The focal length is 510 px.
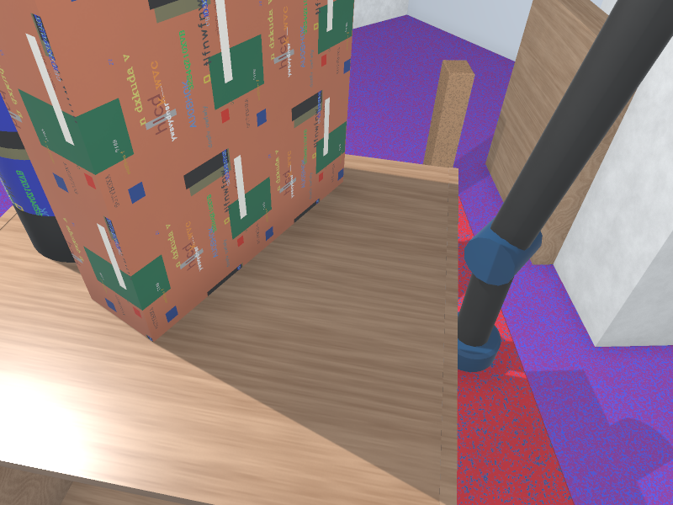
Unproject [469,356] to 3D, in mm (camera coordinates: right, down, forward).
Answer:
(156, 122, 597)

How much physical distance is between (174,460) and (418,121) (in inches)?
91.83

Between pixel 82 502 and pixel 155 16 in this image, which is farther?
pixel 82 502

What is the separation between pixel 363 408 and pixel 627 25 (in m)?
0.297

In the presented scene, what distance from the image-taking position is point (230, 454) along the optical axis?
249 millimetres

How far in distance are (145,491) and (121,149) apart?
156mm

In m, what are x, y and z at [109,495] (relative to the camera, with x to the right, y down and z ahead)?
(-0.219, 0.235, 0.491)

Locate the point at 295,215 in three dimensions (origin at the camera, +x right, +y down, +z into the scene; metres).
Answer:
(-0.030, -0.027, 0.370)

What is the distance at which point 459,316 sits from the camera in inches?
23.55

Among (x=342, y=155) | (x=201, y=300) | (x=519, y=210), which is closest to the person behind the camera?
(x=201, y=300)

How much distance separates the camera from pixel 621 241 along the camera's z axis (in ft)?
4.491

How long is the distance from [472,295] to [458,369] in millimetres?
111

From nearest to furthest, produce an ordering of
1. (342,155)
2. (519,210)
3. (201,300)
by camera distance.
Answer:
1. (201,300)
2. (342,155)
3. (519,210)

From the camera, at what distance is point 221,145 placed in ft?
0.887

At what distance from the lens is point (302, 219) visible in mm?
379

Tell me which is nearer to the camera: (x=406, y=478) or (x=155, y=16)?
(x=155, y=16)

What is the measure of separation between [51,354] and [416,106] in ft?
7.983

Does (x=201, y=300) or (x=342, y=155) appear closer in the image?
(x=201, y=300)

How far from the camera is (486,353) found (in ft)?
1.963

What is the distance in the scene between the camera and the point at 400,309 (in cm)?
32.0

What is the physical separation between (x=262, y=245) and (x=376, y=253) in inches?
3.11

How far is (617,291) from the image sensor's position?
138.9 cm

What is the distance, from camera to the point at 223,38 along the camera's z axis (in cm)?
24.0
